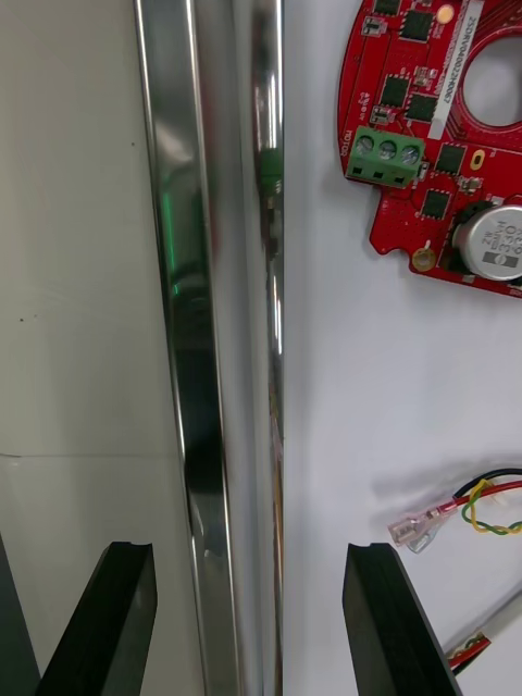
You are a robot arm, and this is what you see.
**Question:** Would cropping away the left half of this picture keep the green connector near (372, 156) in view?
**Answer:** yes

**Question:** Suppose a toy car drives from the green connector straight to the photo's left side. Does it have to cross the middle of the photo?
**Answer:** yes

